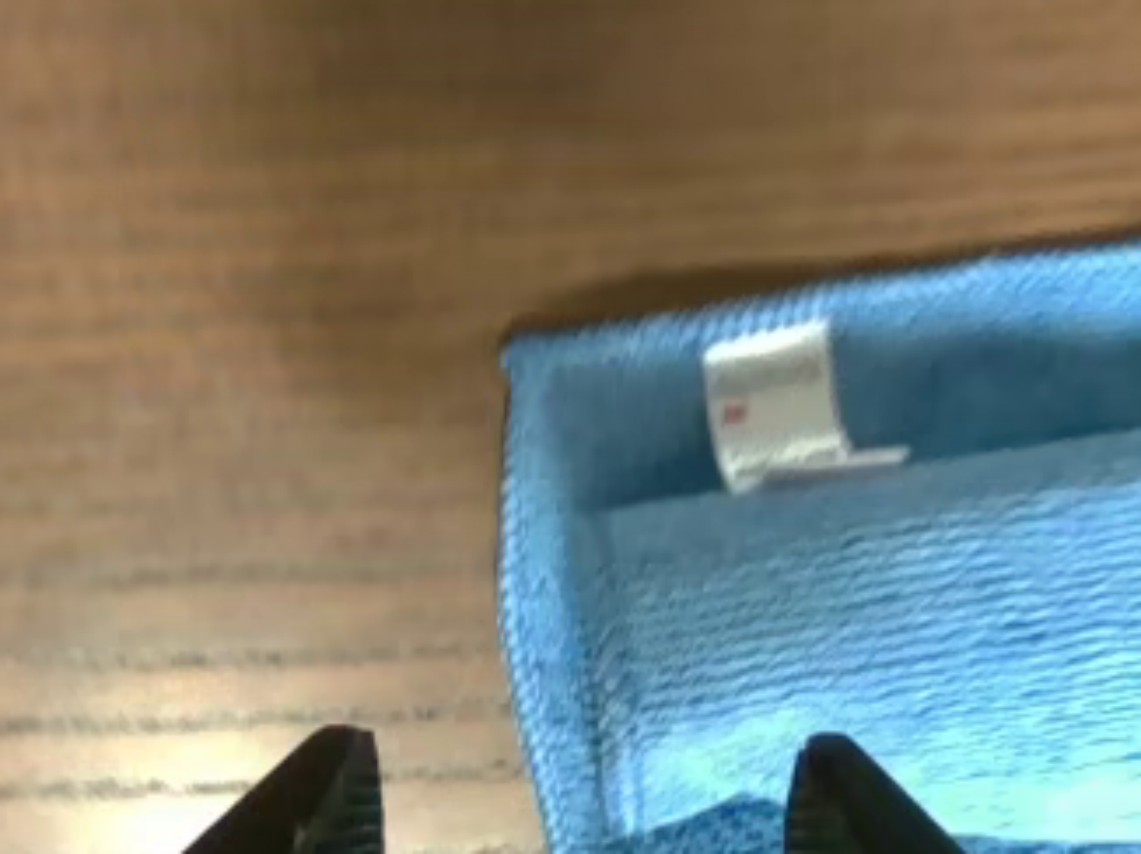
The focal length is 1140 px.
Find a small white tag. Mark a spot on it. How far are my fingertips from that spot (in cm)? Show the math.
Where the fingertips would meet: pixel (565, 785), depth ≈ 9.5 cm
Small white tag: pixel (771, 400), depth ≈ 17.7 cm
Forward = object depth - fingertip depth = 17.7 - 9.5 = 8.2 cm
Right of the fingertips ≈ 3.1 cm
Down from the fingertips ≈ -3.1 cm
Total distance = sqrt(forward^2 + right^2 + down^2) = sqrt(8.2^2 + 3.1^2 + (-3.1)^2) = 9.3 cm
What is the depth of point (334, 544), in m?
0.17
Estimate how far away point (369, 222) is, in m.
0.17
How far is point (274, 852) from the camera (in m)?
0.07
